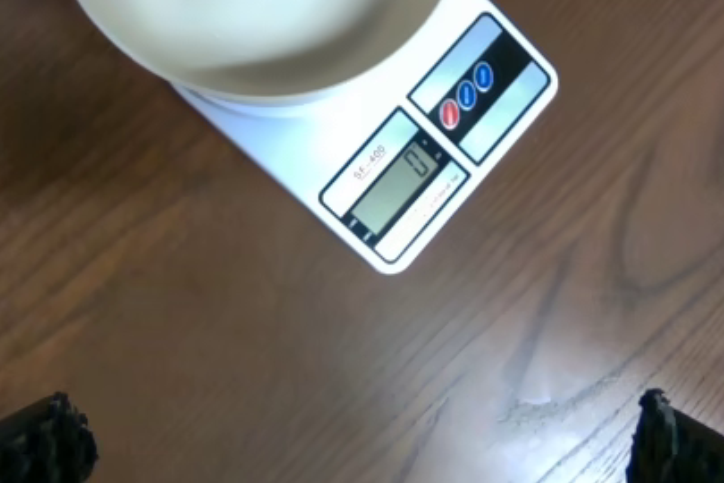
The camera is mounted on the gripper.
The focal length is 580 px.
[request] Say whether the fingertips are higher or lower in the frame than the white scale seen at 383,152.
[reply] lower
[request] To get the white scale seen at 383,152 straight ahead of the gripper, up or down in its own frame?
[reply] down
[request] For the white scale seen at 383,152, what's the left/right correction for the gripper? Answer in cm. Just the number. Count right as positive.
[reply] 1.1
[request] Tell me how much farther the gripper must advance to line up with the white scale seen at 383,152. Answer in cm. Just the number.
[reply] 22.9
